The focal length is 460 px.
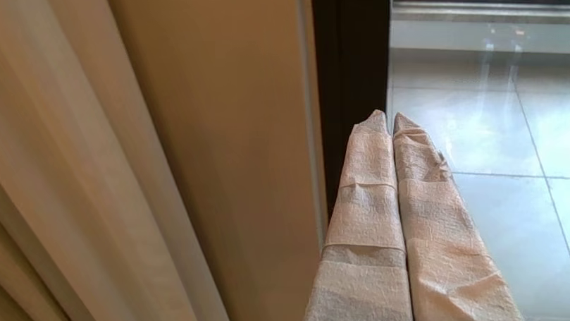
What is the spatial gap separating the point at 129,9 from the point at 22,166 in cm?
22.1

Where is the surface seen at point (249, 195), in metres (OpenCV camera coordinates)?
(-0.056, 0.061, 0.778)

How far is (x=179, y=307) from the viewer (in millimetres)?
764

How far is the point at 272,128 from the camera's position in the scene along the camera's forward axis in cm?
68.0

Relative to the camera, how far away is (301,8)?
0.57 m

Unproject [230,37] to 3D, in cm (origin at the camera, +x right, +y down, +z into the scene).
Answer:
(-6.7, -15.5, 59.6)

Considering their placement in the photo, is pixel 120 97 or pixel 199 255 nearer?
pixel 120 97

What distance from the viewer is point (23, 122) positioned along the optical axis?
0.51 m

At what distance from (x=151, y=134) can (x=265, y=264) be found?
0.39 meters

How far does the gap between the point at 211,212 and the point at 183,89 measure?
9.62 inches

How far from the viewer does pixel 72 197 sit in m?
0.60

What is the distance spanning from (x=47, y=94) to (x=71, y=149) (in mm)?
76

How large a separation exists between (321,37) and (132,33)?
250mm

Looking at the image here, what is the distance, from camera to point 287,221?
0.81m

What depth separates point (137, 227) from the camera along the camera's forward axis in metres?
0.66

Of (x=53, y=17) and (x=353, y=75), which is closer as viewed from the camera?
(x=53, y=17)

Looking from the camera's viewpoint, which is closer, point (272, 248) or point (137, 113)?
point (137, 113)

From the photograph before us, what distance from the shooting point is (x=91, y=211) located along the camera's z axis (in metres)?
0.62

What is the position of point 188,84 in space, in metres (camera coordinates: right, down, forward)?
(-0.130, -0.103, 0.653)

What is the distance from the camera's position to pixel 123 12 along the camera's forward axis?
0.60m

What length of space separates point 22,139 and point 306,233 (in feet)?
1.52
